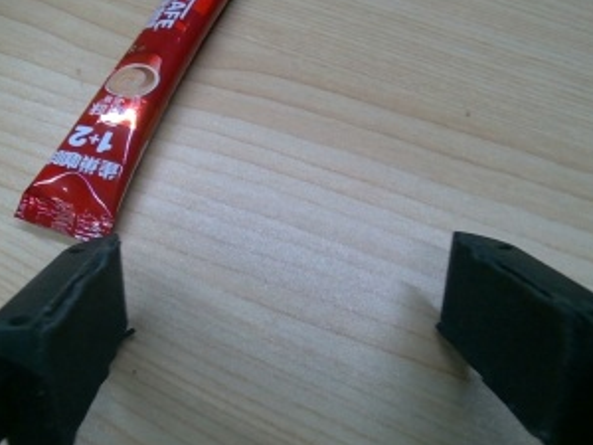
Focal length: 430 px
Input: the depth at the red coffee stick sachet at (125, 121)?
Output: Approximately 115 millimeters
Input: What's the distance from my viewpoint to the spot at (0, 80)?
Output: Approximately 133 millimeters
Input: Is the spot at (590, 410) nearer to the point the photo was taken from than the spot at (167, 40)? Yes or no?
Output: Yes
